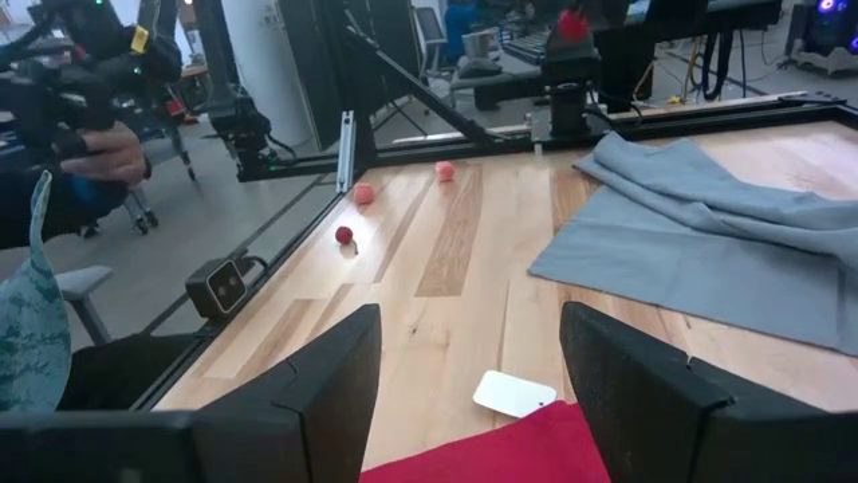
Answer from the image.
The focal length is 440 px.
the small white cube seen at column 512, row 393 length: 4.5 cm.
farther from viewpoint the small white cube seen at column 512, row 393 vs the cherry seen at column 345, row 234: The cherry.
